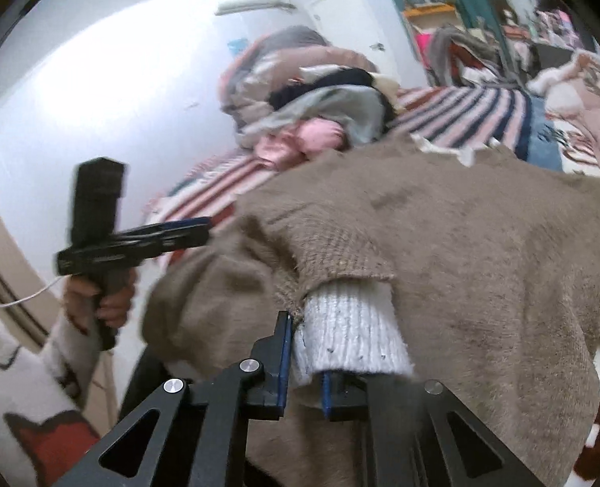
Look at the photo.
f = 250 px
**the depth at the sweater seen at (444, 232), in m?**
0.169 metres

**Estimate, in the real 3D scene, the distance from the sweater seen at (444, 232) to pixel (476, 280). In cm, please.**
5.8 centimetres

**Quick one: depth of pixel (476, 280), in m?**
0.119 metres

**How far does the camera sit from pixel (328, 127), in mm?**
478 millimetres

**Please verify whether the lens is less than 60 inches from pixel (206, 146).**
no

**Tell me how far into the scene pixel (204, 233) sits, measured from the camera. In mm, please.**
200 millimetres

